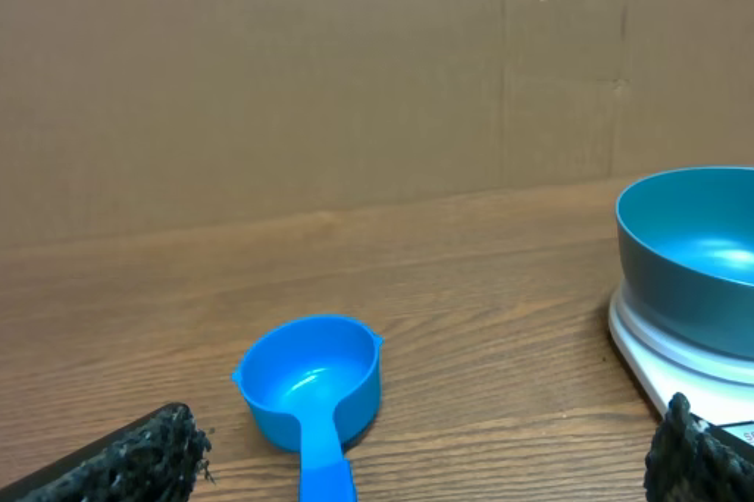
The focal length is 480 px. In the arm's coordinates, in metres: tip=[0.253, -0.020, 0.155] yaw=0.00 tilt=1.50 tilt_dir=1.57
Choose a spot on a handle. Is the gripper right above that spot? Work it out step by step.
Handle: at (329, 493)
Where the gripper would land: below the image
Gap right in the image ≈ -0.053 m
Gap up in the image ≈ 0.067 m
Image right, in the arm's axes = (cos(yaw), sin(yaw)) = (cos(0.00), sin(0.00)) = (1.000, 0.000)
Image up, in the arm's axes = (-sin(yaw), cos(yaw)) = (0.000, 1.000)
Move = gap right × image right + gap up × image up = -0.053 × (1.000, 0.000) + 0.067 × (0.000, 1.000) = (-0.053, 0.067) m
New position = tip + move = (0.253, -0.020) + (-0.053, 0.067) = (0.200, 0.047) m
Length of the move = √((-0.053)² + 0.067²) = 0.085 m
Lined up (within 0.02 m)? 0.085 ≥ 0.02, so no
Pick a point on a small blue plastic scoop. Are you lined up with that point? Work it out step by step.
Small blue plastic scoop: at (306, 376)
Where the gripper would land: below the image
Gap right in the image ≈ -0.098 m
Gap up in the image ≈ 0.182 m
Image right, in the arm's axes = (cos(yaw), sin(yaw)) = (cos(0.00), sin(0.00)) = (1.000, 0.000)
Image up, in the arm's axes = (-sin(yaw), cos(yaw)) = (0.000, 1.000)
Move = gap right × image right + gap up × image up = -0.098 × (1.000, 0.000) + 0.182 × (0.000, 1.000) = (-0.098, 0.182) m
New position = tip + move = (0.253, -0.020) + (-0.098, 0.182) = (0.155, 0.162) m
Length of the move = √((-0.098)² + 0.182²) = 0.207 m
Lined up (within 0.02 m)? 0.207 ≥ 0.02, so no
